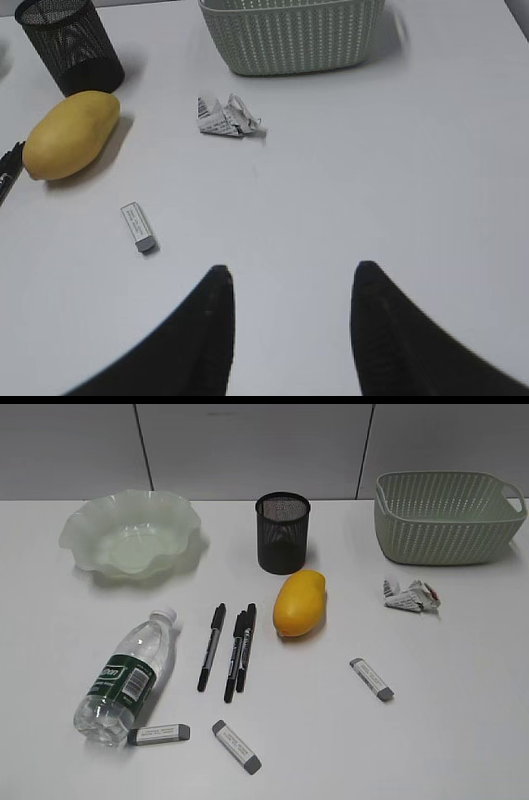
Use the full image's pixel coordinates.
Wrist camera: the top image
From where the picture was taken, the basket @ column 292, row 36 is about 465 mm away.
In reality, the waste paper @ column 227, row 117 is 42 mm wide.
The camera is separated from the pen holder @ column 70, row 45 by 470 mm.
